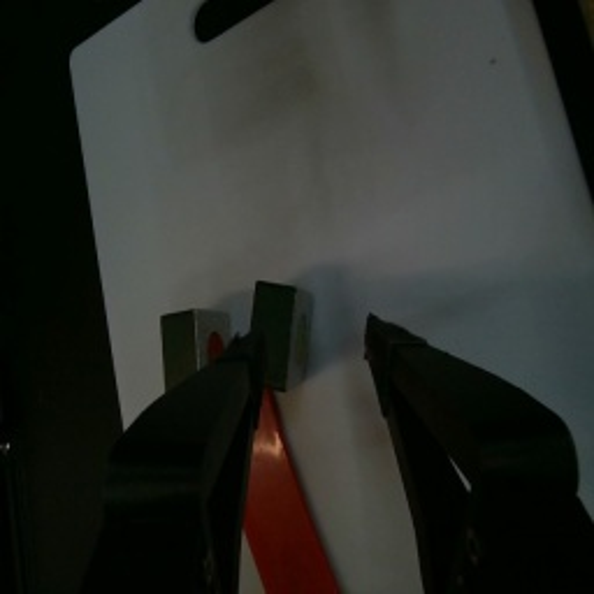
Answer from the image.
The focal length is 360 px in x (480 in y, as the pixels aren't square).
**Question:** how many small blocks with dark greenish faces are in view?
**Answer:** two blocks

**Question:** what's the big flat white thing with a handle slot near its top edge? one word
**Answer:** board

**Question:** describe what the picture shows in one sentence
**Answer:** In dim light, two dark gripper fingers reach over a white board with two small greenish blocks and a long red-orange strip-shaped object at the lower left.

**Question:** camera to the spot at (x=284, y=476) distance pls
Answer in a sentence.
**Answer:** The spot at (x=284, y=476) is at a depth of 194 millimetres.

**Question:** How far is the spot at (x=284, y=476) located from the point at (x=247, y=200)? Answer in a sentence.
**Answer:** The distance of the spot at (x=284, y=476) from the point at (x=247, y=200) is about 118 millimetres.

